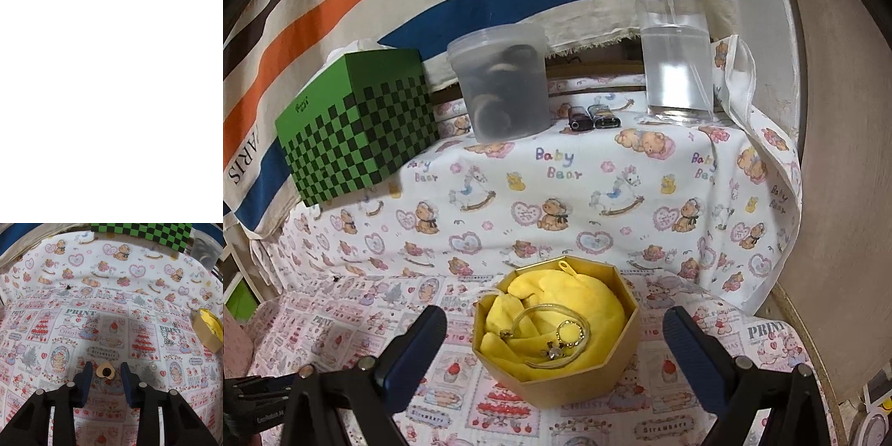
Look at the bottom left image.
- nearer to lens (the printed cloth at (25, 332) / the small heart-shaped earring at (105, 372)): the small heart-shaped earring
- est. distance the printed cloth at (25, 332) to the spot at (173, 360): 26.4 cm
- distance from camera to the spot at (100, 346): 14.6 cm
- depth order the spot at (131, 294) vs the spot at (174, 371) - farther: the spot at (131, 294)
